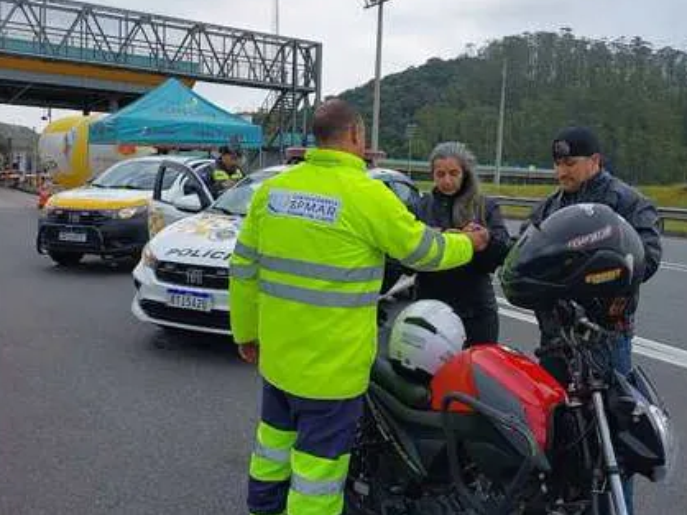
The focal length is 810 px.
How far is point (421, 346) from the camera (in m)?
3.055
